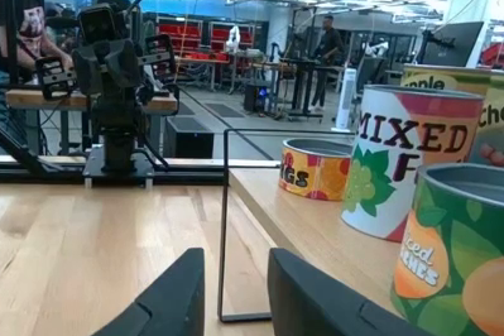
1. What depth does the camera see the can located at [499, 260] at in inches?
Roughly 5.3 inches.
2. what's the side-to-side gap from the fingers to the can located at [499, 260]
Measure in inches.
Right 3.4 inches.
